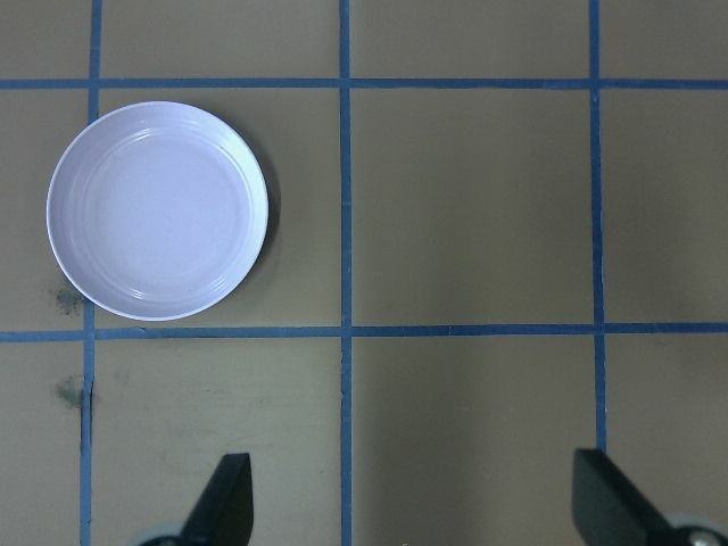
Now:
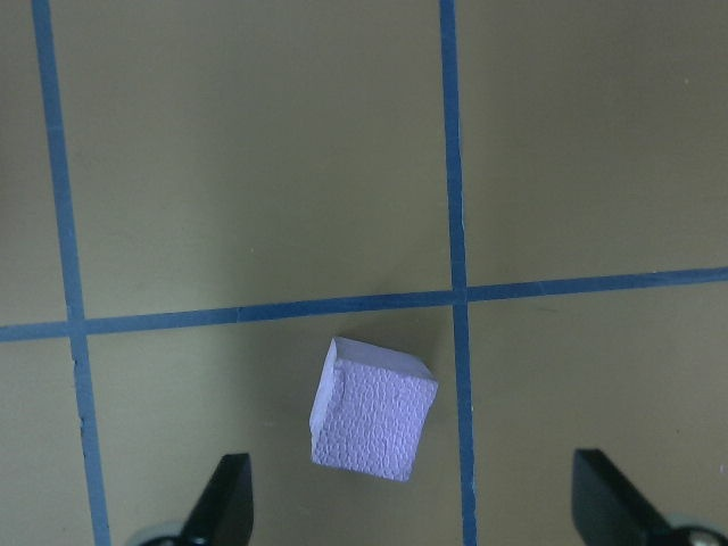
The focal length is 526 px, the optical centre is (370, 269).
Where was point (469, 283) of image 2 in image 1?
[606, 321]
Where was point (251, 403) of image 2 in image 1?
[454, 392]
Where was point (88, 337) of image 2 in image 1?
[352, 338]
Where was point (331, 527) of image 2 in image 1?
[503, 488]
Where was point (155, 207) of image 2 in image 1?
[402, 257]
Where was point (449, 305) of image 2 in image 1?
[592, 334]
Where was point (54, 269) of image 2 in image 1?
[336, 292]
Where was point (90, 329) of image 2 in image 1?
[354, 333]
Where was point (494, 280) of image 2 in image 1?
[623, 319]
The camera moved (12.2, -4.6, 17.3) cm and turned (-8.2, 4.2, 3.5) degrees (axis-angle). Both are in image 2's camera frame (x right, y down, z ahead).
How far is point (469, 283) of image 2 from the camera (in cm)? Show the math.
Same point in image 1: (606, 321)
Lens distortion: small
Without the rotation = (606, 321) rotated by (8.2, -4.2, -3.5) degrees = (561, 232)
Shift in x = 561 - 469 = 92 px
Pixels from centre = 561 - 370 = 191 px
Depth = (focal length * move right - pixels from centre * move ahead) / shift = (526 * 12.2 - 191 * 17.3) / 92 = (6417.2 - 3304.3) / 92 = 3112.9 / 92 = 33.8 cm
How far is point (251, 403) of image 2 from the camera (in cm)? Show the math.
Same point in image 1: (454, 392)
Lens distortion: small
Without the rotation = (454, 392) rotated by (8.2, -4.2, -3.5) degrees = (418, 310)
Shift in x = 418 - 251 = 167 px
Pixels from centre = 418 - 370 = 48 px
Depth = (focal length * move right - pixels from centre * move ahead) / shift = (526 * 12.2 - 48 * 17.3) / 167 = (6417.2 - 830.4) / 167 = 5586.8 / 167 = 33.5 cm
